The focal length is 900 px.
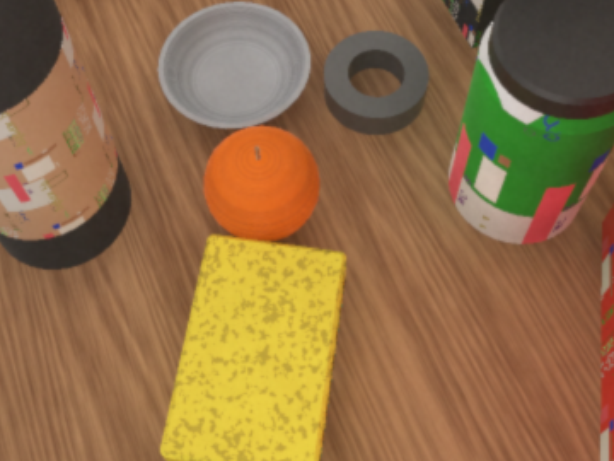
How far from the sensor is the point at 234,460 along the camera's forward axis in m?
0.407

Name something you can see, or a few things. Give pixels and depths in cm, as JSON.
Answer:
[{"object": "bowl", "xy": [234, 65], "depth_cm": 52.2}, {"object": "sponge", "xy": [256, 364], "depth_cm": 42.4}, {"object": "jar", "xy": [546, 106], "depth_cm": 35.9}]

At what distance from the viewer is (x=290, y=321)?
16.98 inches

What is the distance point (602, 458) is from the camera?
0.430 m

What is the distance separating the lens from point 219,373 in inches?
16.62

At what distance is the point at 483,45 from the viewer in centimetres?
38.6
